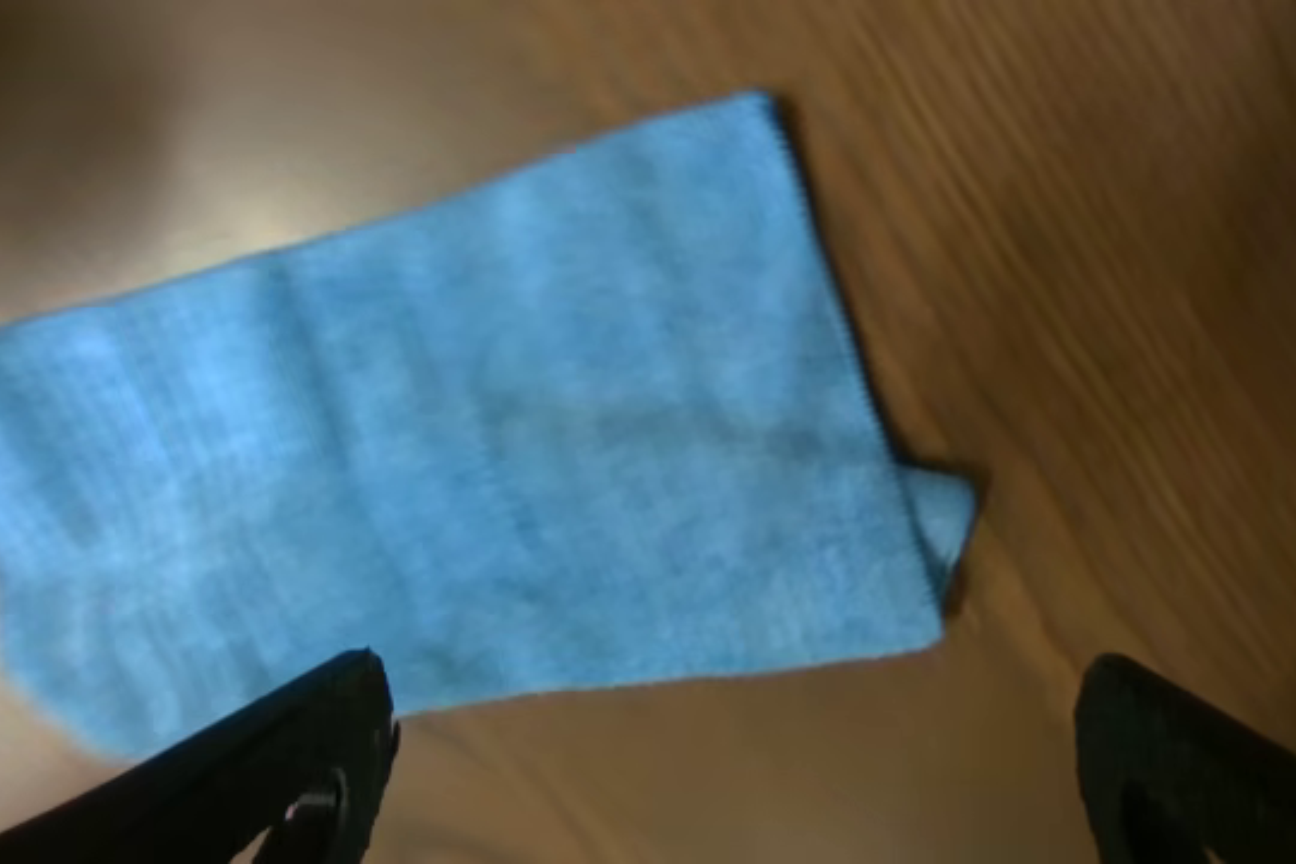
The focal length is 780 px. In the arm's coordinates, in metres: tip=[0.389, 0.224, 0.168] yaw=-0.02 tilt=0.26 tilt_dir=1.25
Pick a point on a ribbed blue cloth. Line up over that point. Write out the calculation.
Ribbed blue cloth: pixel (471, 440)
Spot straight below the gripper: (684, 439)
Offset right in the picture ≈ -0.073 m
Offset up in the picture ≈ 0.000 m
Picture right, in the arm's axes = (cos(yaw), sin(yaw)) = (cos(-0.02), sin(-0.02)) = (1.000, -0.020)
Picture up, in the arm's axes = (-sin(yaw), cos(yaw)) = (0.020, 1.000)
Move = offset right × picture right + offset up × picture up = -0.073 × (1.000, -0.020) + 0.000 × (0.020, 1.000) = (-0.073, 0.001) m
Goal = tip + move = (0.389, 0.224) + (-0.073, 0.001) = (0.316, 0.225) m
Distance to move = √((-0.073)² + 0.001²) = 0.073 m
Already lined up (within 0.02 m)? 0.073 ≥ 0.02, so no
